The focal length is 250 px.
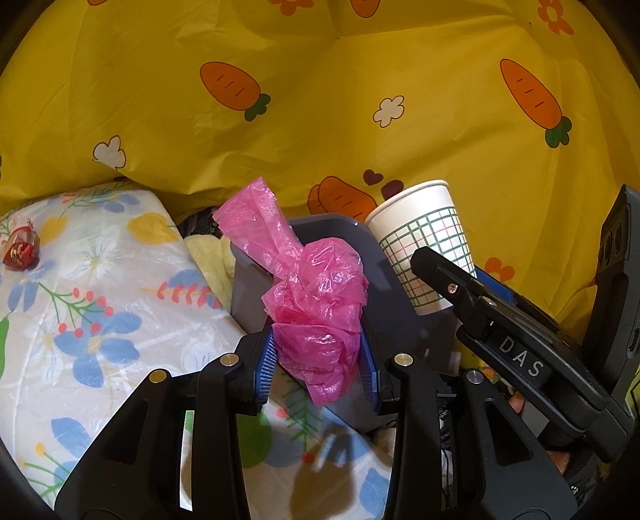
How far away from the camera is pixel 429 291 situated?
0.141 m

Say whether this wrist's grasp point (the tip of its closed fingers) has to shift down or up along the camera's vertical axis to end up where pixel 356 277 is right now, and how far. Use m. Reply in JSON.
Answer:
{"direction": "up", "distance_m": 0.025}

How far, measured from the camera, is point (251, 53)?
32.3 cm

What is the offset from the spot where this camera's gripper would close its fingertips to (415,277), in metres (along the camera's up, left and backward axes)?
(0.020, -0.063, -0.016)

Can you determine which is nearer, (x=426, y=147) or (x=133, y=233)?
(x=133, y=233)

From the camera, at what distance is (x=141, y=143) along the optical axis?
0.940 feet

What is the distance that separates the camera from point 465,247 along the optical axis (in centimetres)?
14.0

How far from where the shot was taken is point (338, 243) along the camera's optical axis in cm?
11.6

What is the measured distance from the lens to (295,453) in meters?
0.147

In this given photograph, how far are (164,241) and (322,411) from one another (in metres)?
0.271

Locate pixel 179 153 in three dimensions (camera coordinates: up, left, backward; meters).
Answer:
(0.187, 0.253, -0.371)

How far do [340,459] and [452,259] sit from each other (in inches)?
7.14

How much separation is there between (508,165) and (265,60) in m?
0.471

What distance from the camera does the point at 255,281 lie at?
195 mm

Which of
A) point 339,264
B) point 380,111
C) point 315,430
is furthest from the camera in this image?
point 380,111

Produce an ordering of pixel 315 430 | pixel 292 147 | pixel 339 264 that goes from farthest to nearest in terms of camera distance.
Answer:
1. pixel 292 147
2. pixel 315 430
3. pixel 339 264

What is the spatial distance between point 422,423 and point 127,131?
17.36 inches

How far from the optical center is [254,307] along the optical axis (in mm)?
211

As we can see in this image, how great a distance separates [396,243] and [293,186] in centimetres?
42.7

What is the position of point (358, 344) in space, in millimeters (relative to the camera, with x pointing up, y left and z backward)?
(-36, -17, -93)

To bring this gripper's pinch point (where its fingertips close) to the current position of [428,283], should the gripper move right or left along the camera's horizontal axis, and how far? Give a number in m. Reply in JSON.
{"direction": "right", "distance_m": 0.063}

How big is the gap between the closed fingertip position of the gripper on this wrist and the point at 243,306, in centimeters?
11.7

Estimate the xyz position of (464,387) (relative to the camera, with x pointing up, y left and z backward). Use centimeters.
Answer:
(-4.1, -4.6, -5.7)

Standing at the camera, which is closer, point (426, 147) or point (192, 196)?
point (426, 147)

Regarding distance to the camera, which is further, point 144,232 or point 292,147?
point 292,147

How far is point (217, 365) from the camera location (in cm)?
7.2

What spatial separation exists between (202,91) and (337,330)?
0.459 meters
